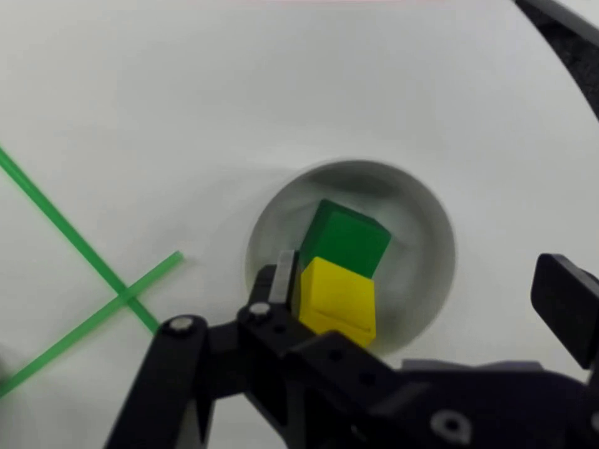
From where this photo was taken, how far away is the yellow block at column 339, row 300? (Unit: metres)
About 0.281 metres.
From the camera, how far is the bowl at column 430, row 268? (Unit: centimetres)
It's 32.7 centimetres away.
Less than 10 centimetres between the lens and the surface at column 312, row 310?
no
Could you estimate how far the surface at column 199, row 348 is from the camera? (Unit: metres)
About 0.102 metres.
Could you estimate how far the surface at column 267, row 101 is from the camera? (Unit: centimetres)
Close to 33.9 centimetres.
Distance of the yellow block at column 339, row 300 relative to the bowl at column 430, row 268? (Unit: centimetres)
The distance is about 9.0 centimetres.
